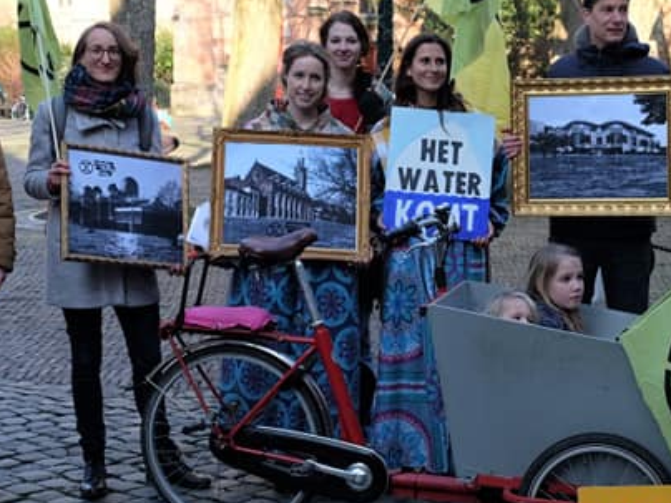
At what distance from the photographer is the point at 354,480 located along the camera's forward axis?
16.6 ft

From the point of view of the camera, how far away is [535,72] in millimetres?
29033

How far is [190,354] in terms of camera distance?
531cm

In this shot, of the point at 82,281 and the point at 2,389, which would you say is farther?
the point at 2,389

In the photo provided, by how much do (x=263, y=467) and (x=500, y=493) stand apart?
94 centimetres

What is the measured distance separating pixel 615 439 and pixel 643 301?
4.22ft

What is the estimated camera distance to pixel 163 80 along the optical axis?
124 feet

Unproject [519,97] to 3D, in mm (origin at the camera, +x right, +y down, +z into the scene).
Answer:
(756, -636, 5687)

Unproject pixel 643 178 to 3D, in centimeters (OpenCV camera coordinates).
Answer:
(125, -30, 561)

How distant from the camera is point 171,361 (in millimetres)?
5347

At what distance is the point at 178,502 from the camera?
5403mm

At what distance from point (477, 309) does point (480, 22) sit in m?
1.49

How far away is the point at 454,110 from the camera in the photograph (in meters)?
5.56

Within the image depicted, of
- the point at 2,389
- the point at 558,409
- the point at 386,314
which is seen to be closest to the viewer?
the point at 558,409

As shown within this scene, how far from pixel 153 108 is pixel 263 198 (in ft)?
2.55

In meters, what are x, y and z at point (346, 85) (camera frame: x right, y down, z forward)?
(0.05, -0.72, 5.97)

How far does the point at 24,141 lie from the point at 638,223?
86.8 ft

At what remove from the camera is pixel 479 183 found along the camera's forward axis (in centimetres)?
553

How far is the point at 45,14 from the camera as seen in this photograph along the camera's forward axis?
6.00m

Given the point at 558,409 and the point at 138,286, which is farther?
the point at 138,286

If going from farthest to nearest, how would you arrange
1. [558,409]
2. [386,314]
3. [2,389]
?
[2,389], [386,314], [558,409]

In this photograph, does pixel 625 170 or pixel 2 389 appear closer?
pixel 625 170

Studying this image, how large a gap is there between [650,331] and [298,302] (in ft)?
5.62
